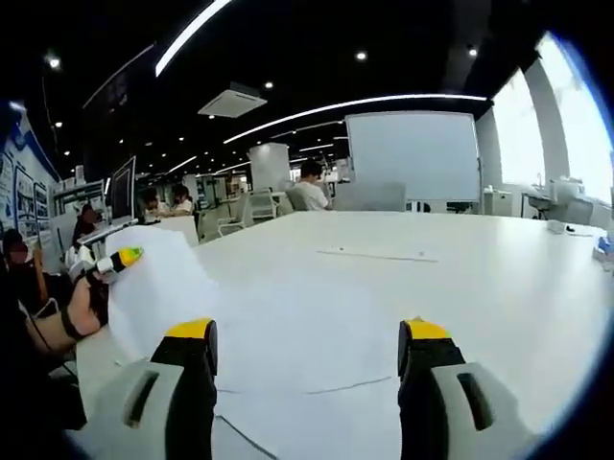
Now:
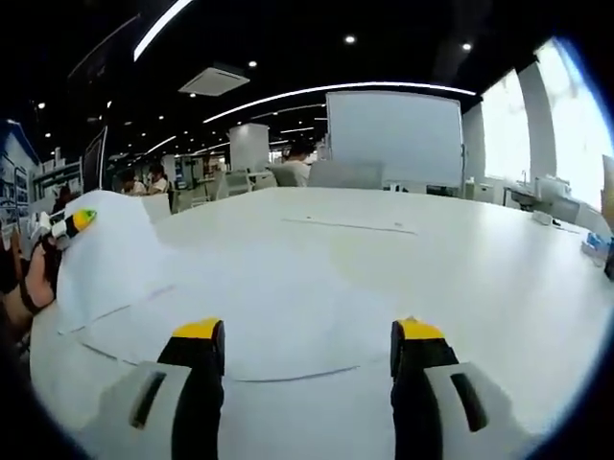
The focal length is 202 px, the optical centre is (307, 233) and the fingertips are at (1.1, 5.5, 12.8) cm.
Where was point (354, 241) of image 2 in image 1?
[381, 270]
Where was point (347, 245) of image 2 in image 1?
[376, 275]
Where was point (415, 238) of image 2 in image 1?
[438, 261]
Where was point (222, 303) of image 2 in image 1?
[261, 329]
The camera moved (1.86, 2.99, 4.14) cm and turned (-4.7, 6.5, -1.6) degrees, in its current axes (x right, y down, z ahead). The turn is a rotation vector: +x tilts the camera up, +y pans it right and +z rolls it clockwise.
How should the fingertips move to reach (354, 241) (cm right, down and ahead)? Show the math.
Match in image 1: (381, 270)
Lens distortion: too large to triangulate
Depth ≈ 31.8 cm
Right of the camera = (x − centre x) × depth / focal length = (354 − 307) × 31.8 / 202 = 7.4 cm
Down from the camera = (y − centre y) × depth / focal length = (241 − 233) × 31.8 / 202 = 1.3 cm
From the fingertips = (right, down, depth) − fingertips = (7.4, 1.3, 31.8) − (1.1, 5.5, 12.8) = (6.3, -4.2, 19.0) cm
Between the fingers? no
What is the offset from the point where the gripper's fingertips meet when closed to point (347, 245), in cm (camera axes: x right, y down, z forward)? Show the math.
Match in image 1: (376, 275)
Lens distortion: too large to triangulate
Depth ≈ 30.0 cm
Right of the camera = (x − centre x) × depth / focal length = (347 − 307) × 30.0 / 202 = 5.9 cm
Down from the camera = (y − centre y) × depth / focal length = (245 − 233) × 30.0 / 202 = 1.8 cm
From the fingertips = (right, down, depth) − fingertips = (5.9, 1.8, 30.0) − (1.1, 5.5, 12.8) = (4.8, -3.7, 17.2) cm
Between the fingers? no
